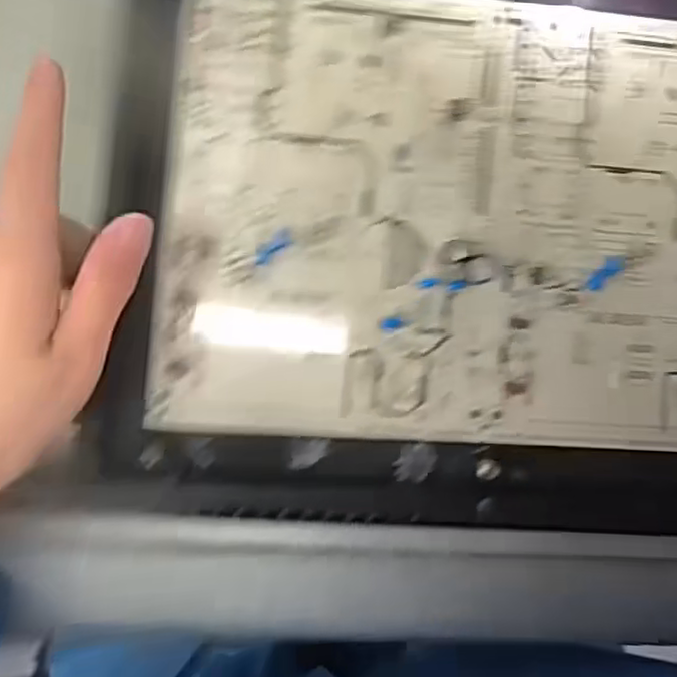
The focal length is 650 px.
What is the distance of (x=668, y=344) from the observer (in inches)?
11.08

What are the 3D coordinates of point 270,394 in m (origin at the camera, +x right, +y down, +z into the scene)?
(-0.027, 0.022, 0.295)

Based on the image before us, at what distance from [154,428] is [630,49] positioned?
0.269 metres

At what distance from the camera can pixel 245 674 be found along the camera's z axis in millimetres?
418

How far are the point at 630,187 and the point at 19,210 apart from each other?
0.793 feet

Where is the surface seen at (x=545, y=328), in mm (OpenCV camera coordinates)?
(94, -5, 286)

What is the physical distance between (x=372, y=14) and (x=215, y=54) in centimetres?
7.1

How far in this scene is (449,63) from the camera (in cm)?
27.2

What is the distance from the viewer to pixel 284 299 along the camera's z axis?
29.2 cm

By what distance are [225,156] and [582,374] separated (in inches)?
7.30

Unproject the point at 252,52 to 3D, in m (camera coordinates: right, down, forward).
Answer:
(-0.037, -0.126, 0.278)

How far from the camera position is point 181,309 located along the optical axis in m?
0.291

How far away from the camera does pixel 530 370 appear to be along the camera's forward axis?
0.288 meters

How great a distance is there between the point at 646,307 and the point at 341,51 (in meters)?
0.180

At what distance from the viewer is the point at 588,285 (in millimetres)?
282

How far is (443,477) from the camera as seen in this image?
0.296m

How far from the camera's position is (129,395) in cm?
29.3

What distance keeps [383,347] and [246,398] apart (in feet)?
0.202
